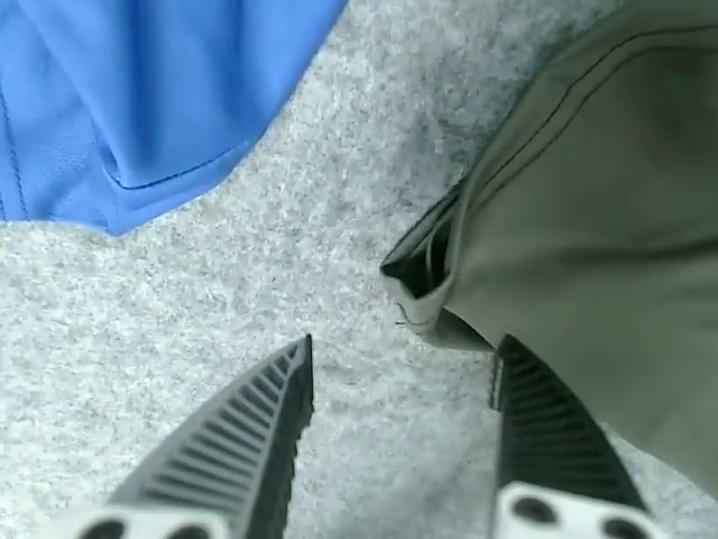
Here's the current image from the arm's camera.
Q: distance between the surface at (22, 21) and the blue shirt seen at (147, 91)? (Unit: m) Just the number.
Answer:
0.035
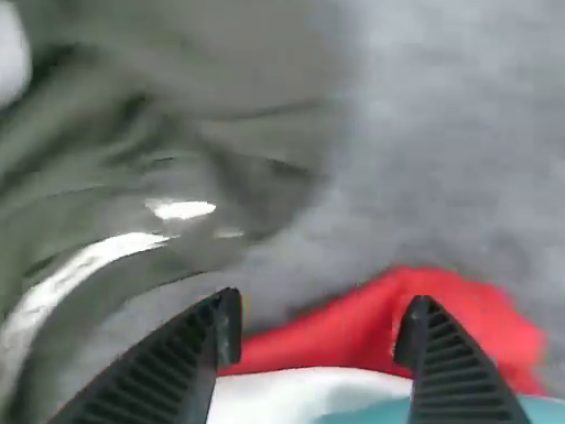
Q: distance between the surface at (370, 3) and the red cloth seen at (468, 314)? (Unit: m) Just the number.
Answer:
0.111
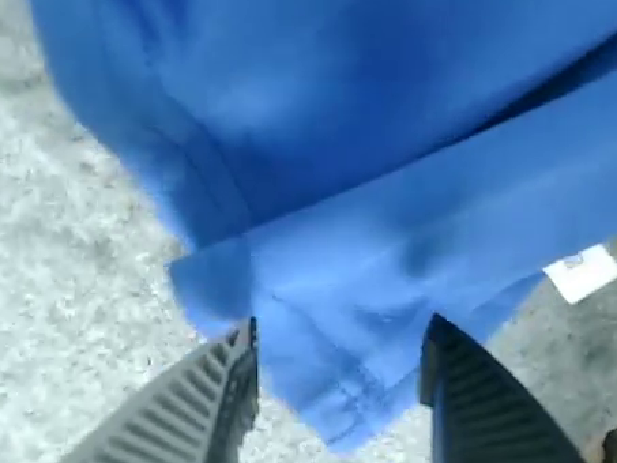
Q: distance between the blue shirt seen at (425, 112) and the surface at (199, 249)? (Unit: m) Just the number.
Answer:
0.059
